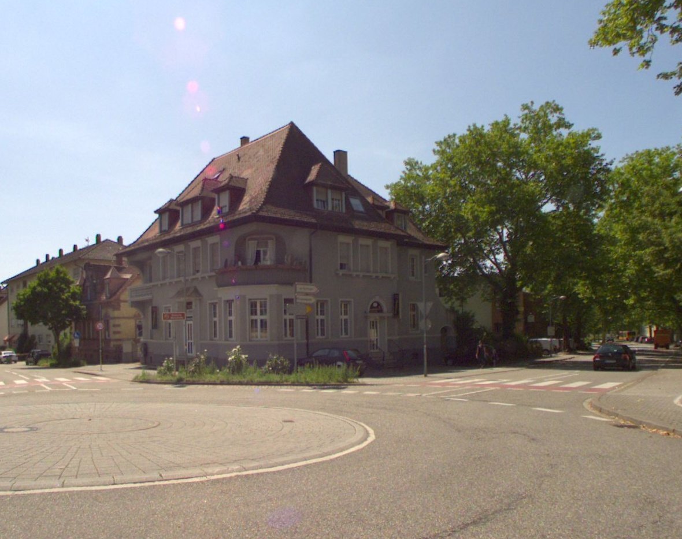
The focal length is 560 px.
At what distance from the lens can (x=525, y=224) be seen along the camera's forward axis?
135ft

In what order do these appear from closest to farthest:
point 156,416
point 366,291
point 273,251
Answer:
1. point 156,416
2. point 273,251
3. point 366,291

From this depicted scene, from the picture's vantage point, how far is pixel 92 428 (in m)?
8.79

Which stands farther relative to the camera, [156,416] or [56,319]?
[56,319]

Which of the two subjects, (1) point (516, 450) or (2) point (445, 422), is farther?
(2) point (445, 422)

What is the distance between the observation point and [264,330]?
96.9ft

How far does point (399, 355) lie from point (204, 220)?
49.7ft

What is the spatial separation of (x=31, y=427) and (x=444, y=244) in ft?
141

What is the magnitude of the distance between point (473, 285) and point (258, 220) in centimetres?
2665

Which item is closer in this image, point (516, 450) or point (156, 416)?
point (516, 450)

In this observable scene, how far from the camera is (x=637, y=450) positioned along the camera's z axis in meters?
8.28

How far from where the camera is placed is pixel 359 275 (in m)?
35.2

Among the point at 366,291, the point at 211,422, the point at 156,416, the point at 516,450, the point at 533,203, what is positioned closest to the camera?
the point at 516,450

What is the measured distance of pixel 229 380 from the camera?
817 inches

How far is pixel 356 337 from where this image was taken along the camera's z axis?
34623mm

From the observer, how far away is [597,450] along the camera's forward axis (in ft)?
27.0

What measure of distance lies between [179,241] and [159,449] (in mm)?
29436

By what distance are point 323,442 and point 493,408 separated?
6.68 meters

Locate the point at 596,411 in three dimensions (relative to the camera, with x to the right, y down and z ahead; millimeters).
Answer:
(5366, 3086, 13031)

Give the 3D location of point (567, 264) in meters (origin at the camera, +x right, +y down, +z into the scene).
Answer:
(14.44, -0.08, 40.60)

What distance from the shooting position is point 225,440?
7876 millimetres

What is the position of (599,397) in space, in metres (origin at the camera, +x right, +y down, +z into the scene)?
(6.31, 3.24, 15.18)

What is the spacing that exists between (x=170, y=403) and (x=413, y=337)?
2853 cm
